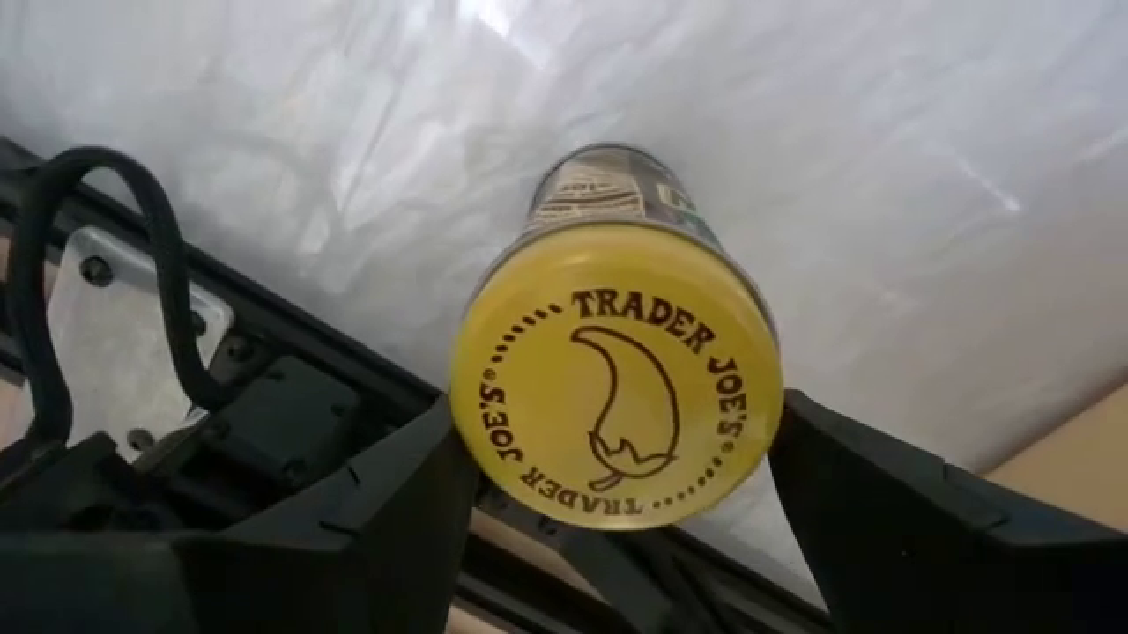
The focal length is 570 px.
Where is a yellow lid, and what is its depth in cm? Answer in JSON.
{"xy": [617, 400], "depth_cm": 8.1}
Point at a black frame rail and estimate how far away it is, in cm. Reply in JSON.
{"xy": [321, 335], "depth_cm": 19.5}
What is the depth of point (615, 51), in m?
0.161
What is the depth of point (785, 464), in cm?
9.7
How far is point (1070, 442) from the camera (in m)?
0.187
